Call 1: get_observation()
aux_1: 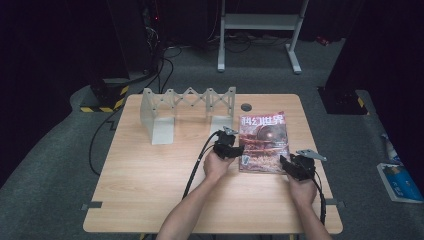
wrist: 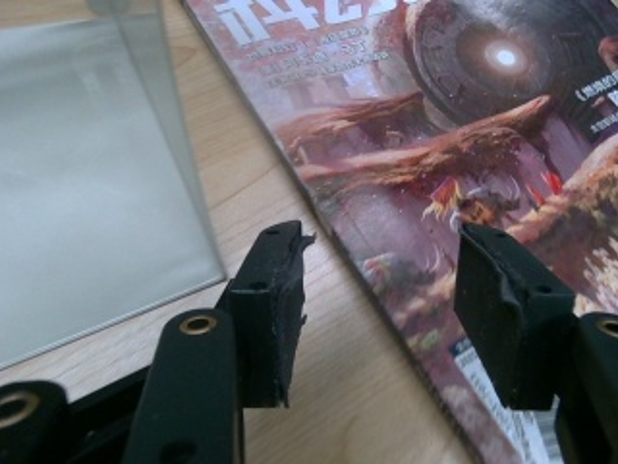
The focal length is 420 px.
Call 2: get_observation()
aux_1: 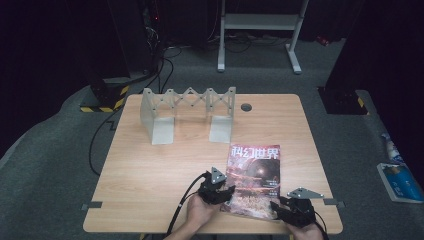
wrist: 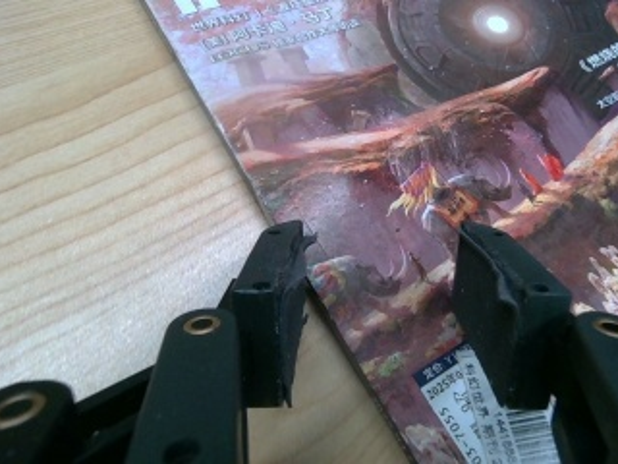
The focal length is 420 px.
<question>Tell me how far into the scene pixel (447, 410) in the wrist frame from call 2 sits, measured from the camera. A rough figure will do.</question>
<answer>3 inches.</answer>
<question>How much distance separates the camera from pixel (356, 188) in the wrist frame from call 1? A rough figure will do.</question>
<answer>6 inches.</answer>
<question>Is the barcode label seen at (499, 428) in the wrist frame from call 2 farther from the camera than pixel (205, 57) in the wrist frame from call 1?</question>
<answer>No.</answer>
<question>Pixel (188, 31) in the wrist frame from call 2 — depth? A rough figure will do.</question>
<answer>6 inches.</answer>
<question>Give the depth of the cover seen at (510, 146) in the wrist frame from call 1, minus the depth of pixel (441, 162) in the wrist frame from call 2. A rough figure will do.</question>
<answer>2 inches.</answer>
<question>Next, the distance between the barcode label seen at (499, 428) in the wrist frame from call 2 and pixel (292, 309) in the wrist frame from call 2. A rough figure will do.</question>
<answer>2 inches.</answer>
